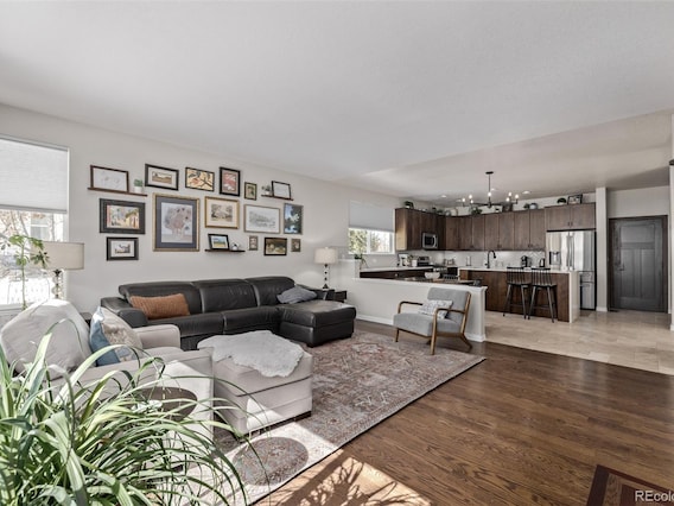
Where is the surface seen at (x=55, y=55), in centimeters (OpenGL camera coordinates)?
(-205, 144, -245)

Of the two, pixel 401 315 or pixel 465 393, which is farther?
pixel 401 315

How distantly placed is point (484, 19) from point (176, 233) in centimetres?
417

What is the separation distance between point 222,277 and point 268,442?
3311mm

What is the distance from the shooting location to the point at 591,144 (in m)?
4.60

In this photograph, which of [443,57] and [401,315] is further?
[401,315]

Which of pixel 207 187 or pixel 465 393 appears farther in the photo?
pixel 207 187

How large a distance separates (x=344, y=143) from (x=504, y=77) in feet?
6.62

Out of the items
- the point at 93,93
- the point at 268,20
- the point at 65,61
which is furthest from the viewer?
the point at 93,93

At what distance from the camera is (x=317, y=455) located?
2.11 meters

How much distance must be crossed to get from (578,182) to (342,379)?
6.41 metres

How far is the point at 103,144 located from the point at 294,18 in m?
3.17

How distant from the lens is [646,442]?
7.59 feet

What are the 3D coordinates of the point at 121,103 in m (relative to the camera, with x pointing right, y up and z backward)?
(-2.08, 1.44, -3.26)

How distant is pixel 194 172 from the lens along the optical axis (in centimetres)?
481

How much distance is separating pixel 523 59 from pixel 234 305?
4199 mm

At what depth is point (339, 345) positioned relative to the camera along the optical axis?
14.9 feet

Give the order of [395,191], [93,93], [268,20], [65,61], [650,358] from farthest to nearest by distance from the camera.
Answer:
[395,191], [650,358], [93,93], [65,61], [268,20]

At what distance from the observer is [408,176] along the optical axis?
6485 millimetres

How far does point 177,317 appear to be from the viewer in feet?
13.0

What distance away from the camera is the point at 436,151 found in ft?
15.0

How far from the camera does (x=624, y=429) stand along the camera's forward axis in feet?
8.14

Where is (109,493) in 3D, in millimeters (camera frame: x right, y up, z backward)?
(-377, -398, -559)
